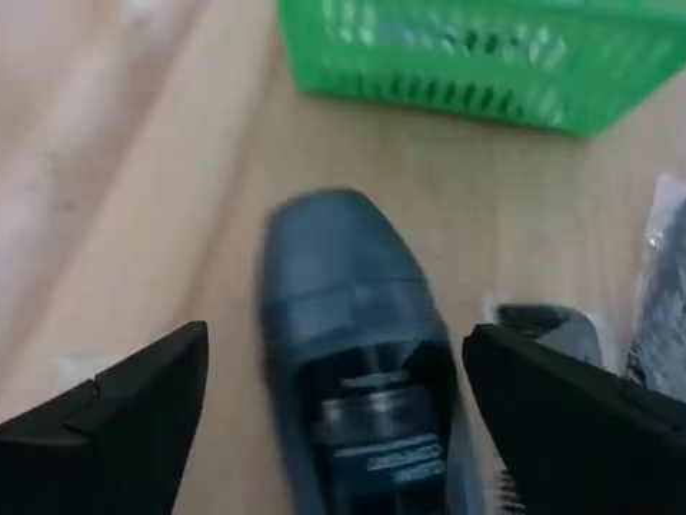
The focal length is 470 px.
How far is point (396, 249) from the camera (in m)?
0.12
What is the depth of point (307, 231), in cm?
11.7
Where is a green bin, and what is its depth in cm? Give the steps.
Position in the image: (539, 63)
Edges: (292, 67), (682, 67)
Apparent size = 682 - 292 = 390 px
Actual size ~ 13.1 cm
Depth = focal length * actual size / apparent size = 470 * 13.1 / 390 = 15.8 cm
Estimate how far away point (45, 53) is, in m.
0.21
